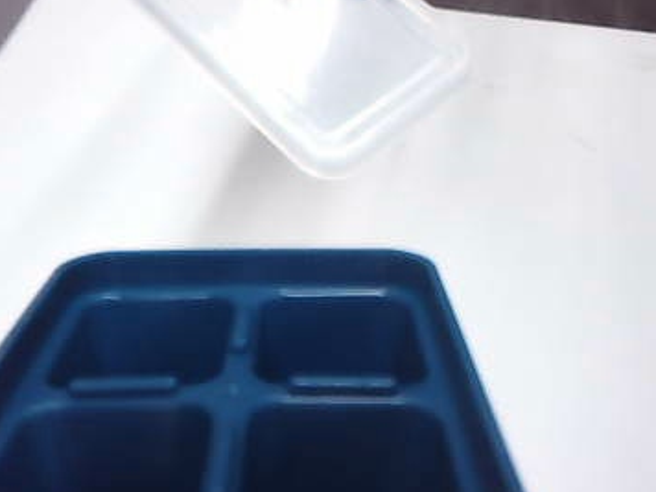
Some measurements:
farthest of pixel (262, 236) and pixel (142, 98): pixel (142, 98)
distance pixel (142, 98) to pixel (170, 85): 0.019 m
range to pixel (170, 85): 0.473 m
